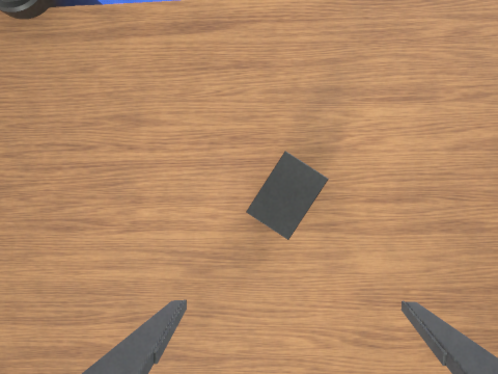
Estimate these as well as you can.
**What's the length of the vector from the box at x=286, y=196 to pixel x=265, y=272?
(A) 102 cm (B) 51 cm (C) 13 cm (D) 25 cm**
C

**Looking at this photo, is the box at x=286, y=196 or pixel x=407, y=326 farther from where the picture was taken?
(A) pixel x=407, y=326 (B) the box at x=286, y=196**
A

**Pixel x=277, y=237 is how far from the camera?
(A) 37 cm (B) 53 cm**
A

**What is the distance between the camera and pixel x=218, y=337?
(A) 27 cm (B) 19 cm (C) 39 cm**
C

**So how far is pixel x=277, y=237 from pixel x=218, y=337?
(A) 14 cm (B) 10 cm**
A

